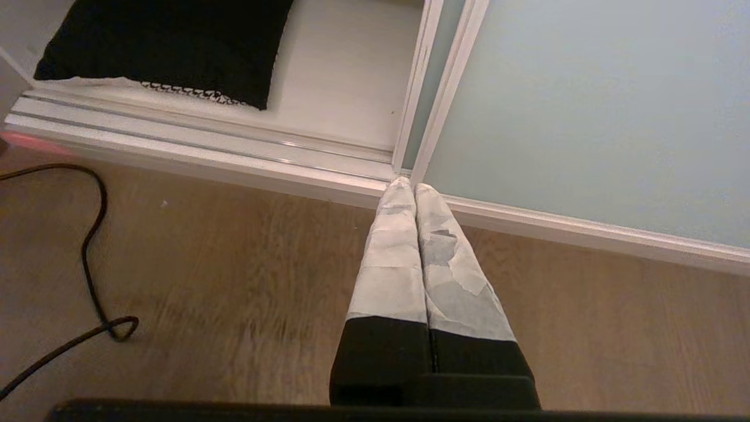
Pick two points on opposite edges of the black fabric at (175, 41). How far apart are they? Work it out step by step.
Physical size ≈ 40.4 cm
Edges: (61, 26), (275, 54)
Size in pixels = √((275 − 61)² + (54 − 26)²) = 216 px
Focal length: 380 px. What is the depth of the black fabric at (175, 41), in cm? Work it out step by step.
Depth = focal length × physical size ÷ size in pixels = 380 × 40.4 ÷ 216 = 71.1 cm
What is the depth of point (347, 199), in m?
0.778
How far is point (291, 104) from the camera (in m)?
0.777
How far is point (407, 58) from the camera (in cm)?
82.3
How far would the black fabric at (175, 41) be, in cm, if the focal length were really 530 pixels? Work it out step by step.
Depth = focal length × physical size ÷ size in pixels = 530 × 40.4 ÷ 216 = 99.1 cm
